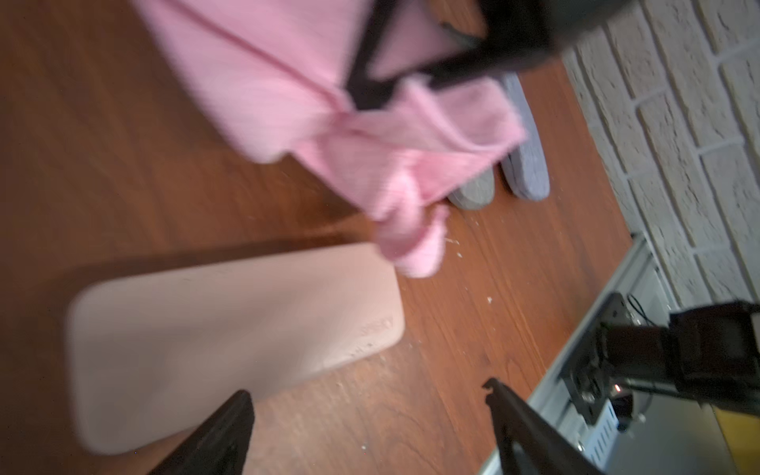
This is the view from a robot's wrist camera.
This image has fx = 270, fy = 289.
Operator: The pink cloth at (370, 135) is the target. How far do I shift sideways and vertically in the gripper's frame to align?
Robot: 0.2 centimeters left, then 7.4 centimeters up.
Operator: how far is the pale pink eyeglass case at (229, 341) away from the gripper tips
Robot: 8.7 centimeters.
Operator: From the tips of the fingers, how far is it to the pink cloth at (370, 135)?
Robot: 9.3 centimeters.
